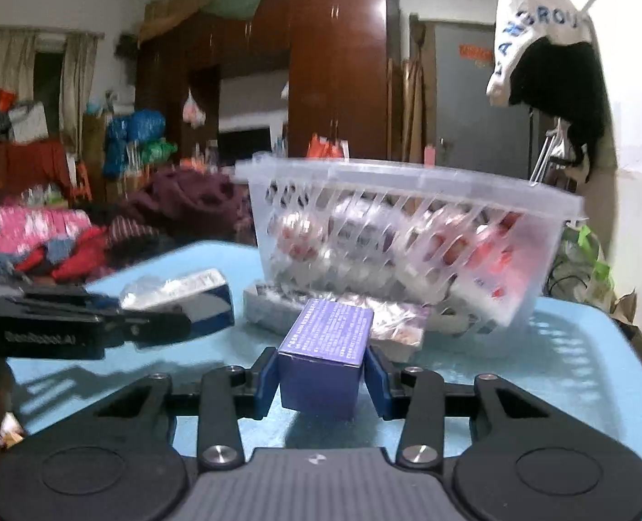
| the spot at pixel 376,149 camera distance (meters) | 2.32 |
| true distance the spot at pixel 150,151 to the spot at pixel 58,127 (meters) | 1.27 |
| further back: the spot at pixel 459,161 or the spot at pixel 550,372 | spot at pixel 459,161 |
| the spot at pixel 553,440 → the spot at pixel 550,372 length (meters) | 0.21 |
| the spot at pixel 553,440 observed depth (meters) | 0.05 |
